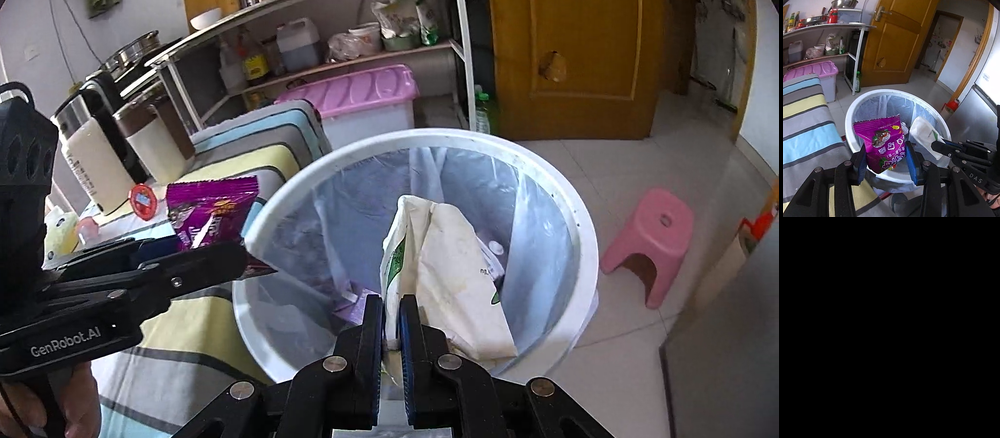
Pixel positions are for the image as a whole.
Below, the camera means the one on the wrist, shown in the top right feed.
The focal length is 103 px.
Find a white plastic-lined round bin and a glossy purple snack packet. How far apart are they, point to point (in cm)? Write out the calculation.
White plastic-lined round bin: pixel (852, 113), depth ~ 19.3 cm
Glossy purple snack packet: pixel (884, 142), depth ~ 9.7 cm
Difference across the image ~ 7.2 cm
Depth difference = 19.3 - 9.7 = 9.6 cm
Distance = sqrt(difference across the image**2 + depth difference**2) = sqrt(7.2**2 + 9.6**2) = 12.0 cm
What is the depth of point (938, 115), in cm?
26.3
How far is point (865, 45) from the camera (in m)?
0.835
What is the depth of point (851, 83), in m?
1.087
